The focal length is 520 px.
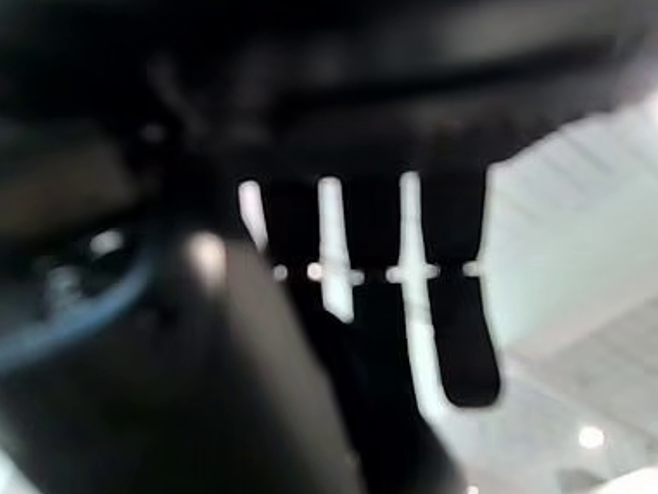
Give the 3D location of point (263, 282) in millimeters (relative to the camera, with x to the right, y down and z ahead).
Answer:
(-8, 4, 66)

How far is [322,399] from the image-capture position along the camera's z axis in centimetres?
7.2

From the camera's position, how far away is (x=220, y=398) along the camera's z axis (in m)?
0.06

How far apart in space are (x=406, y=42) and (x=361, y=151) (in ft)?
0.06

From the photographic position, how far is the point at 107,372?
0.180 ft

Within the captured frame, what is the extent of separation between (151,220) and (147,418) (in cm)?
2.1

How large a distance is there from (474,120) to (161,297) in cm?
4.1

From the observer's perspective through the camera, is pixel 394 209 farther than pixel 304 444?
Yes

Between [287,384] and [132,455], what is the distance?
18 mm

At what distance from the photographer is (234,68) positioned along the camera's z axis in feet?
0.18

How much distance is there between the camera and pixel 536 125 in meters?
0.07

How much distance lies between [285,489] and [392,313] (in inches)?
2.52

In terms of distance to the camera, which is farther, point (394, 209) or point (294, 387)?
point (394, 209)

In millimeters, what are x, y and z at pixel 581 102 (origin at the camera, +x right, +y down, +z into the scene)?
(30, -17, 60)

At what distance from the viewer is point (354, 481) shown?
78 millimetres

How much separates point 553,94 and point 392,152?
0.88 inches

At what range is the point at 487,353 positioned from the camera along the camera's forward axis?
0.13 m

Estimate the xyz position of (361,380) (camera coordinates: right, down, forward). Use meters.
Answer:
(0.007, 0.029, 0.114)

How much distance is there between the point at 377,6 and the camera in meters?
0.05

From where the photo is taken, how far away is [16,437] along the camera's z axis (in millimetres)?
58

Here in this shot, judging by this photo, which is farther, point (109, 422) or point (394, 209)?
point (394, 209)
